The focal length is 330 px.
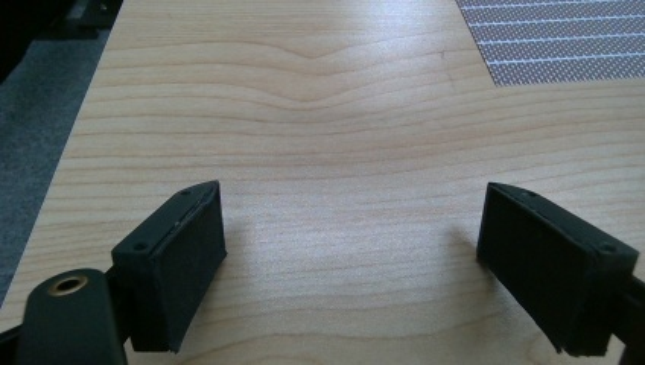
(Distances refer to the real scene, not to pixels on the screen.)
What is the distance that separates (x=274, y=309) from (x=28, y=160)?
997mm

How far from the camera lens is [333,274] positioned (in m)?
0.099

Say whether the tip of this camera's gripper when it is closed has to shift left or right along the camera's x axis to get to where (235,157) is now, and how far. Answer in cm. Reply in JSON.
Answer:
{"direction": "left", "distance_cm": 4.1}

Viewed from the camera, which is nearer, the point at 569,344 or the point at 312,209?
the point at 569,344

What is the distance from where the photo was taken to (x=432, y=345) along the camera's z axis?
0.294ft

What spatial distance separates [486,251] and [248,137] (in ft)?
0.287

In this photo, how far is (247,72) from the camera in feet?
0.452

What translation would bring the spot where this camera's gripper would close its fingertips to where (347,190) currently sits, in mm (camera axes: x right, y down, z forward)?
(-1, -5, -1)

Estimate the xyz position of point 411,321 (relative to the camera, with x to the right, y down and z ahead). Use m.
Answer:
(0.025, 0.039, 0.093)

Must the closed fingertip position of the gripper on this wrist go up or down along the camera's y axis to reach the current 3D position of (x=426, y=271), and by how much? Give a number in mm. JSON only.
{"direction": "down", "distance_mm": 19}

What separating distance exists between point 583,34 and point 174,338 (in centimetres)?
19.8

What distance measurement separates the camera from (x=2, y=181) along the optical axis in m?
0.767

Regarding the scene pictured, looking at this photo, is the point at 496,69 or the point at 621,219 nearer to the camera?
the point at 621,219

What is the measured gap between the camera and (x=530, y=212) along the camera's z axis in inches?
2.84

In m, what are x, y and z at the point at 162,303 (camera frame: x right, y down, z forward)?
(-0.031, 0.023, 0.063)

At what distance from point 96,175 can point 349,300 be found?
96 millimetres

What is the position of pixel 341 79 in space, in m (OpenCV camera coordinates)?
(0.008, -0.042, 0.136)

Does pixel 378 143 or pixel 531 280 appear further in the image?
pixel 378 143

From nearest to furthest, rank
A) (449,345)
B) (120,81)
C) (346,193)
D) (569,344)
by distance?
(569,344) < (449,345) < (346,193) < (120,81)

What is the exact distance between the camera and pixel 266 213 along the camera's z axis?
0.108 metres

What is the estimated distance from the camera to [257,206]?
0.358ft

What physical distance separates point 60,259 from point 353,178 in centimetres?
9.5

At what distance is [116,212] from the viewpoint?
4.24 inches

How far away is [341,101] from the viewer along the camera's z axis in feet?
0.429

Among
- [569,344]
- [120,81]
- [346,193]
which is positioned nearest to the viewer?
[569,344]

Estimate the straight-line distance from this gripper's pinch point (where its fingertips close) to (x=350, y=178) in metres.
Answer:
0.009

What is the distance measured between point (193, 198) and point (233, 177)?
3.5 cm
